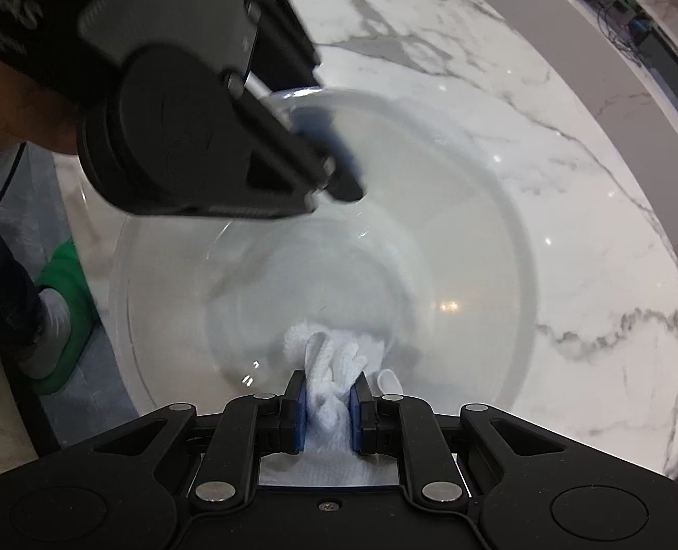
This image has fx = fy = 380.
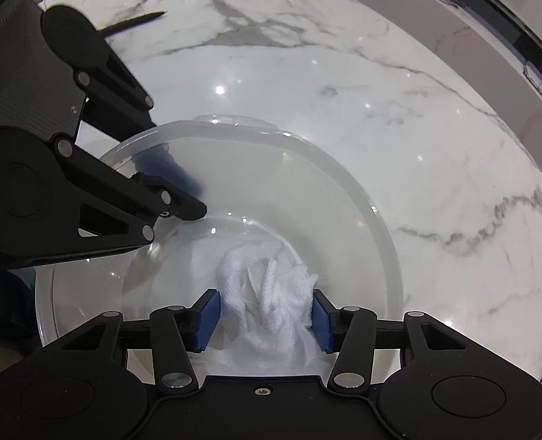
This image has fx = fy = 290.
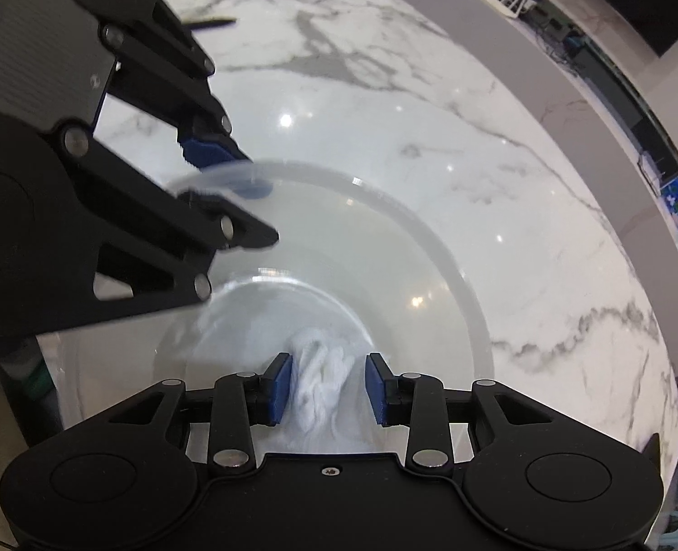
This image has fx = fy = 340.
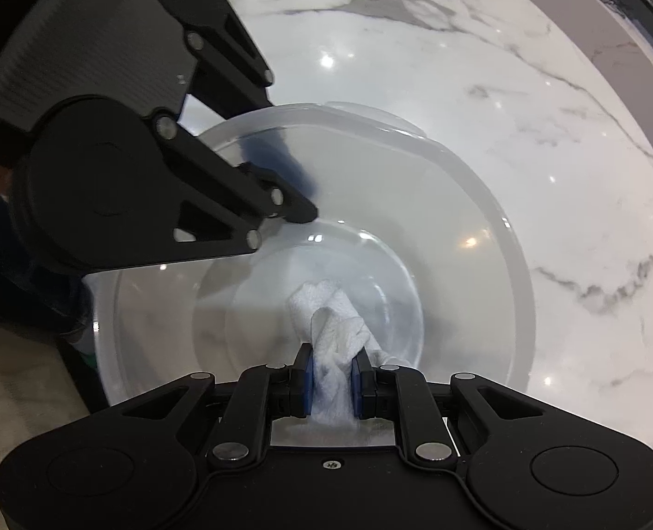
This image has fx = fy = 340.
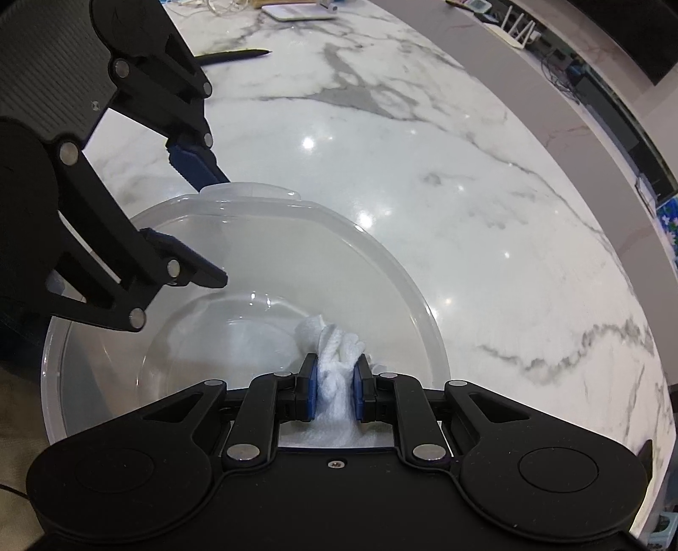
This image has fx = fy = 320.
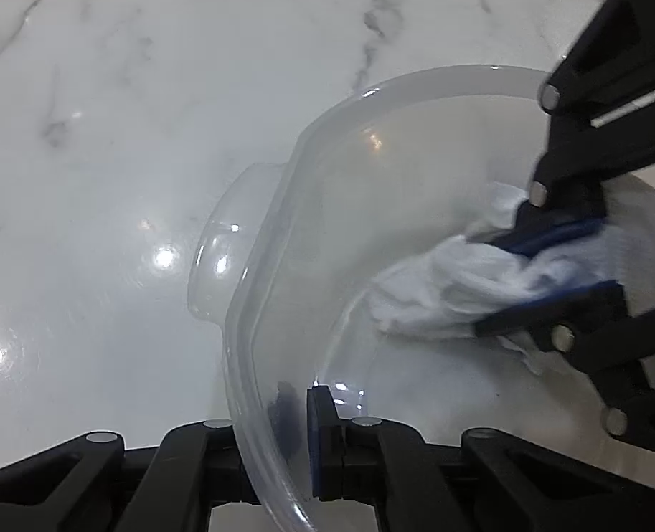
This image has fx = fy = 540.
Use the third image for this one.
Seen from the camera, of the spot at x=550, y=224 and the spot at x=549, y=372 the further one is the spot at x=550, y=224.
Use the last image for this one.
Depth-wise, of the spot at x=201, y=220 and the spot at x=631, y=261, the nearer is the spot at x=631, y=261.
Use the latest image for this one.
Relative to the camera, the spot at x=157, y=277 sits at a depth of 19 cm.
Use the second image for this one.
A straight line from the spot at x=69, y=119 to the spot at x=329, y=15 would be 40 cm long.
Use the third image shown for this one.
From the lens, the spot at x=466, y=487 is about 4 cm away.
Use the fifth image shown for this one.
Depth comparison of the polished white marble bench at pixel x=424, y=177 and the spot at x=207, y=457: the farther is the polished white marble bench at pixel x=424, y=177.
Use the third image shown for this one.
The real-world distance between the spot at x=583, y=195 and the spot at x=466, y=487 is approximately 45 cm.
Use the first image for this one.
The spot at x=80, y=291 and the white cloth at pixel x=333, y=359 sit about 49 cm from each other.
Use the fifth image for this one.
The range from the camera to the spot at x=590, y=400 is 22 cm.
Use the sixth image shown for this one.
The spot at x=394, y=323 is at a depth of 17 cm.
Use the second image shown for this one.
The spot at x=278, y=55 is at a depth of 28 cm.
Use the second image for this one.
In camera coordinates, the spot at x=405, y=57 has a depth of 33 cm.
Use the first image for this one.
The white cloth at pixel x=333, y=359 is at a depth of 13 cm.
